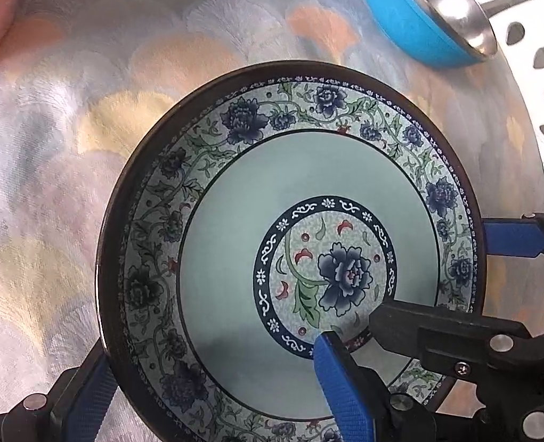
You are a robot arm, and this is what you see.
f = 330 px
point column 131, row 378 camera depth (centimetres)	9
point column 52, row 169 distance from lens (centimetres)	13
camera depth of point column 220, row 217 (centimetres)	12
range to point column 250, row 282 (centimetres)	12
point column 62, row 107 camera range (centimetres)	14
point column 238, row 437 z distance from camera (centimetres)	10
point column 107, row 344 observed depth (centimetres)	9
